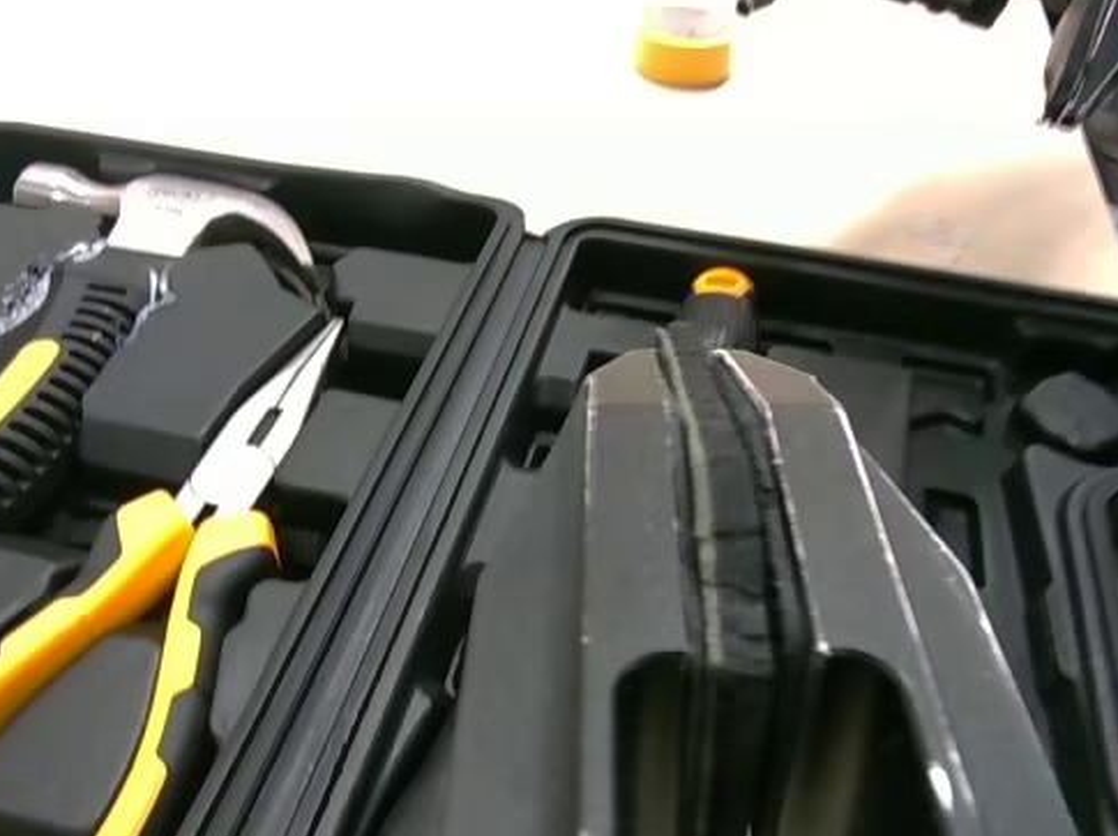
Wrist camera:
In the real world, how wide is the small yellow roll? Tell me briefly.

Around 47 millimetres, I'd say.

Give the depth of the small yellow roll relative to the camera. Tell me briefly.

It's 432 millimetres away.

